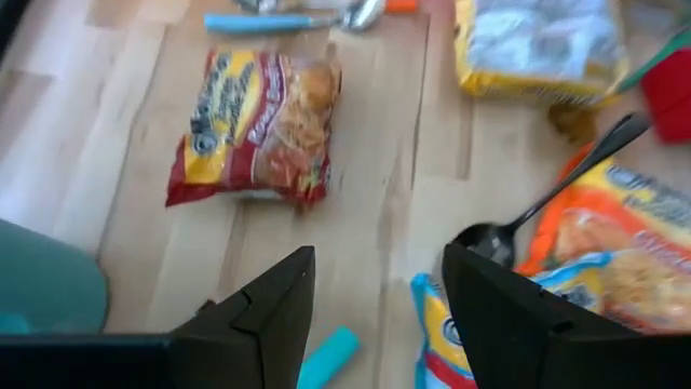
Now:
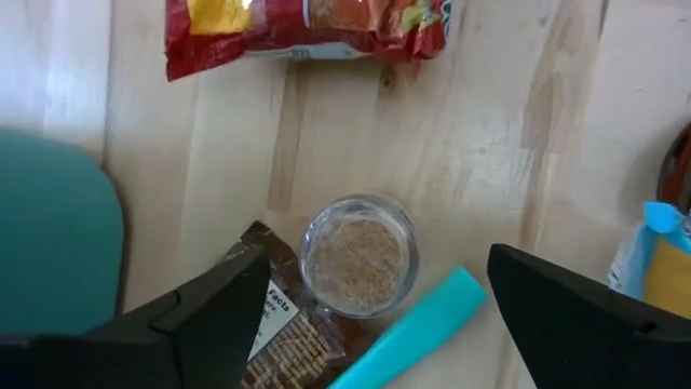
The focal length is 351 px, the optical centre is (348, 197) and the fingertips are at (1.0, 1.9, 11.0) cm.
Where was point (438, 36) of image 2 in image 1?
[322, 190]
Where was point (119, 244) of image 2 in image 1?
[102, 314]
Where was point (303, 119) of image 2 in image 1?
[246, 233]
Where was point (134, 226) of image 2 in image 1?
[113, 306]
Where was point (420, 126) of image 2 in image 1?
[318, 239]
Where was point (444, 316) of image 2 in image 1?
[334, 357]
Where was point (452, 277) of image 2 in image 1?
[339, 330]
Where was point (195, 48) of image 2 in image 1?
[185, 190]
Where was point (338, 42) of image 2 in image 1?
[269, 189]
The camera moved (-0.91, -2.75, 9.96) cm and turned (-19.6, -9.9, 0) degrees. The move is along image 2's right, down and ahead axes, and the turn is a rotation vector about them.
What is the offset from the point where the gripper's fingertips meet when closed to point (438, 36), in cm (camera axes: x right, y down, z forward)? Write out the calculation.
In image 1: (322, 190)
Lens distortion: small
With the camera's turn undone = (322, 190) rotated by (19.6, 9.9, 0) degrees = (384, 64)
Parallax in x = 384 - 438 = -54 px
Pixels from centre = 384 - 348 = 36 px
Depth = (focal length · move right - pixels from centre · move ahead) / parallax = (351 · (-0.91) - 36 · 9.96) / (-54) = (-319.41 - 358.56) / (-54) = -677.97 / (-54) = 12.6 cm
Right of the camera = (x - centre x) · depth / focal length = (438 - 348) · 12.6 / 351 = 3.2 cm
Down from the camera = (y - centre y) · depth / focal length = (36 - 197) · 12.6 / 351 = -5.8 cm
Offset = (right, down, depth) - fingertips = (3.2, -5.8, 12.6) - (1.0, 1.9, 11.0) = (2.2, -7.7, 1.6) cm
Between the fingers? no
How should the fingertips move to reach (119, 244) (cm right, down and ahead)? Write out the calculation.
In image 1: (102, 314)
Lens distortion: small
With the camera's turn undone = (102, 314) rotated by (19.6, 9.9, 0) degrees = (193, 185)
Parallax in x = 193 - 119 = 74 px
Pixels from centre = 193 - 348 = -155 px
Depth = (focal length · move right - pixels from centre · move ahead) / parallax = (351 · (-0.91) - (-155) · 9.96) / 74 = (-319.41 - (-1543.8)) / 74 = 1224.39 / 74 = 16.5 cm
Right of the camera = (x - centre x) · depth / focal length = (119 - 348) · 16.5 / 351 = -10.8 cm
Down from the camera = (y - centre y) · depth / focal length = (244 - 197) · 16.5 / 351 = 2.2 cm
Offset = (right, down, depth) - fingertips = (-10.8, 2.2, 16.5) - (1.0, 1.9, 11.0) = (-11.8, 0.3, 5.5) cm
Between the fingers? no
